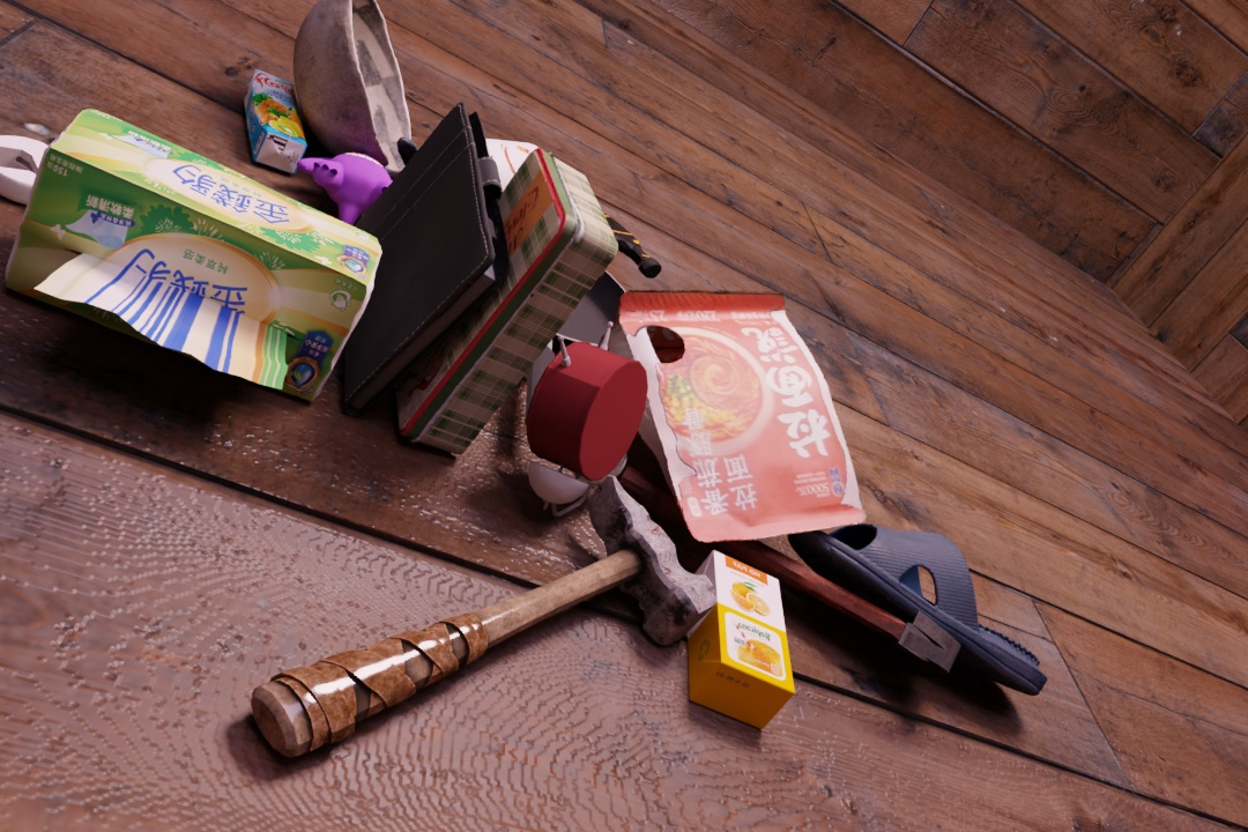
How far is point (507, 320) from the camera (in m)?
0.72
